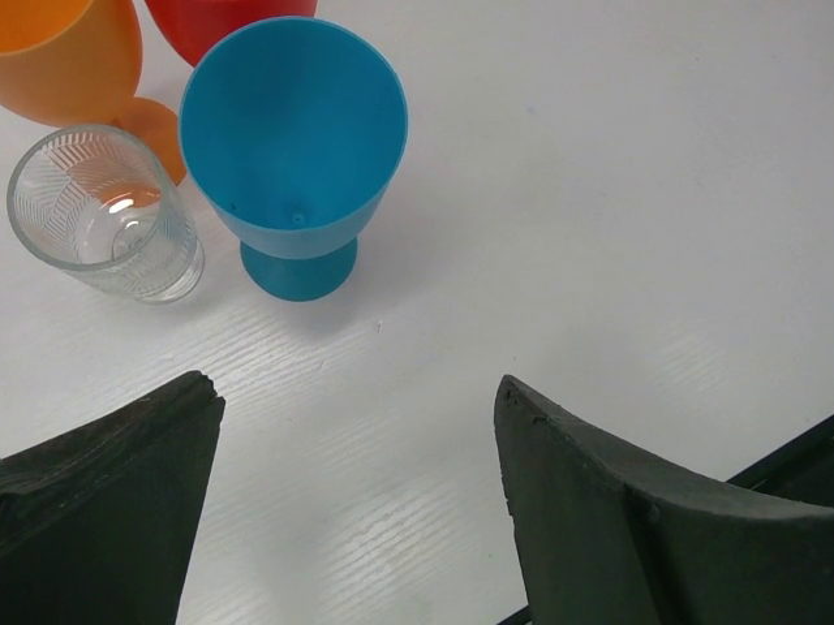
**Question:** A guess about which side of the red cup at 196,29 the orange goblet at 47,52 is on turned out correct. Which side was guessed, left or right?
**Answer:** Left

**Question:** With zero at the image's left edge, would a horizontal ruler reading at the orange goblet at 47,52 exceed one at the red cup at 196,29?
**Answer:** No

